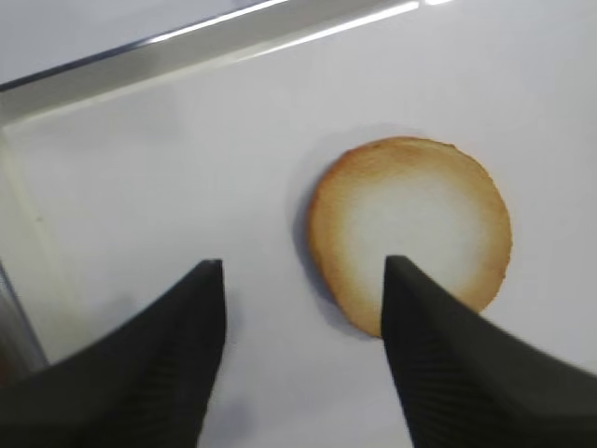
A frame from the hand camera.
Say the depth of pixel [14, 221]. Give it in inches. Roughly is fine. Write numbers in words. eight inches
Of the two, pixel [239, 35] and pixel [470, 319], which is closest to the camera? pixel [470, 319]
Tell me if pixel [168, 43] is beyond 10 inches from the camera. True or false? false
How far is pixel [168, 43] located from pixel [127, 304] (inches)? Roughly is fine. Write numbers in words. five inches
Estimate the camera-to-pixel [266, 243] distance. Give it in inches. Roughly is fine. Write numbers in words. nine inches
